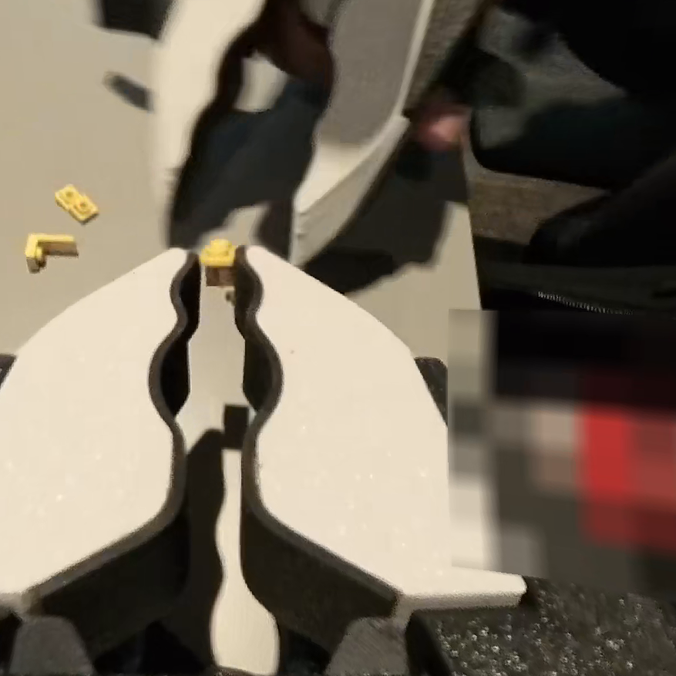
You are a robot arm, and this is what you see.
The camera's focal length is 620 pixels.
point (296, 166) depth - 256 millimetres
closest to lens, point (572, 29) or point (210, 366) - point (210, 366)
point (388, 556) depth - 70 millimetres
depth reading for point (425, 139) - 207 millimetres
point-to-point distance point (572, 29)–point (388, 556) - 289 millimetres
